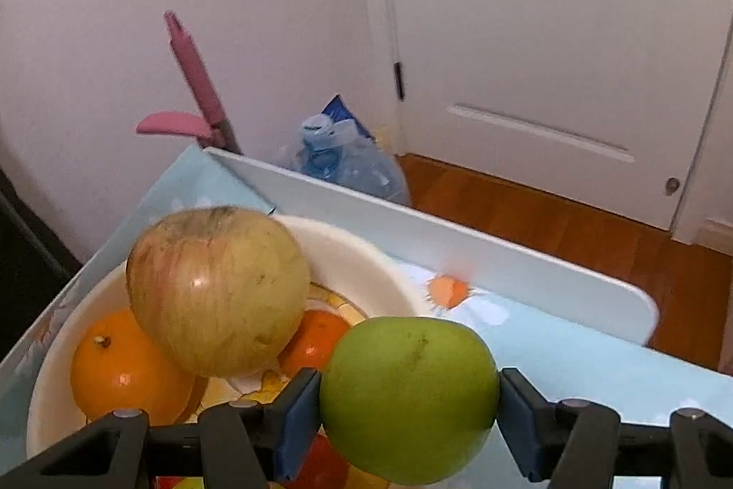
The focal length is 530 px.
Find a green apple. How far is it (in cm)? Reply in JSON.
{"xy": [407, 388], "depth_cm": 11.7}
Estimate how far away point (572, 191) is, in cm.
132.2
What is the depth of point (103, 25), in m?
0.622
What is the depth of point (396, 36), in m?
1.227
